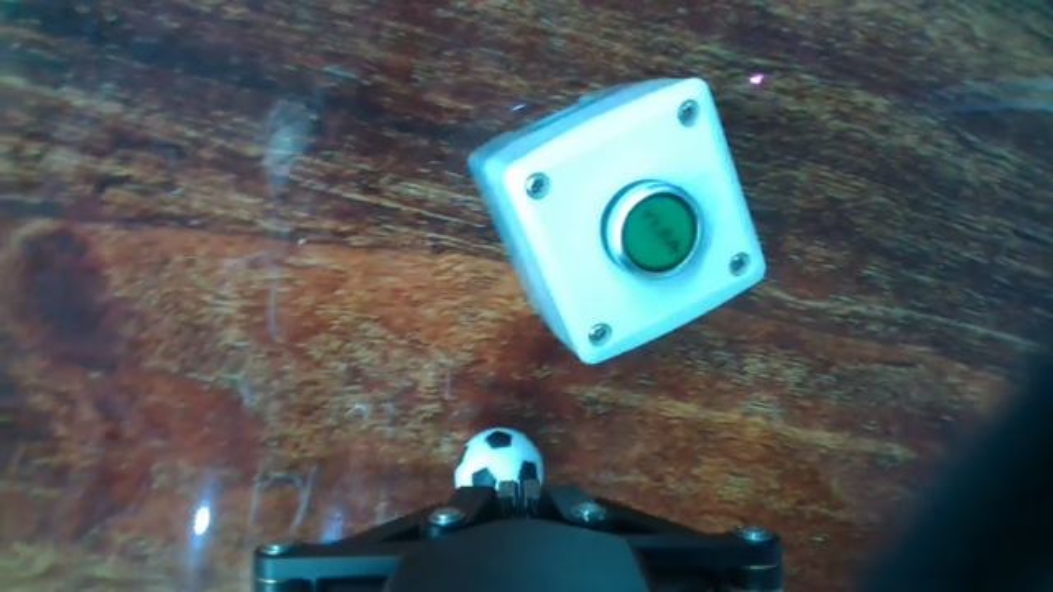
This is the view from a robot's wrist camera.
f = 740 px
How wide is the green button from the gripper's point of view (inches)? Reply in plain English.
Answer: The green button measures 0.9 inches across.
Given the green button and the soccer ball, return the one farther from the camera. Reply in plain English.
Answer: Between the soccer ball and the green button, the one that lies farther from the camera is the soccer ball.
